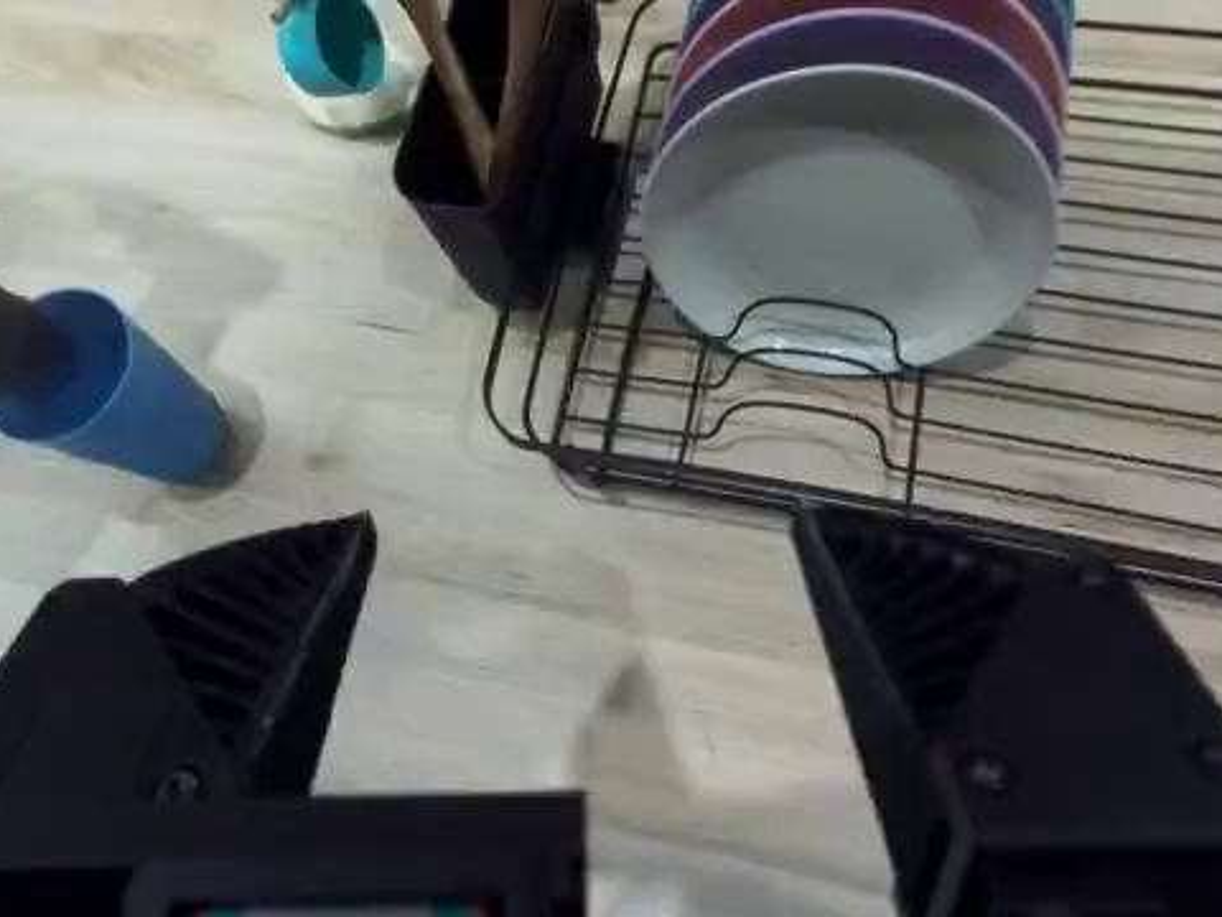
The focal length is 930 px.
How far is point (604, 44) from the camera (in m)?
0.574
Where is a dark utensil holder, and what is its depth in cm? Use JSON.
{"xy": [500, 238], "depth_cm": 41.2}
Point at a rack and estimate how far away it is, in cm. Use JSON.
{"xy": [1134, 434], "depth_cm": 45.1}
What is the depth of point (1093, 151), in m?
0.506
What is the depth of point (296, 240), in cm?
55.5
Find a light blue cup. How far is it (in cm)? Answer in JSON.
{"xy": [332, 39], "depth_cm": 51.1}
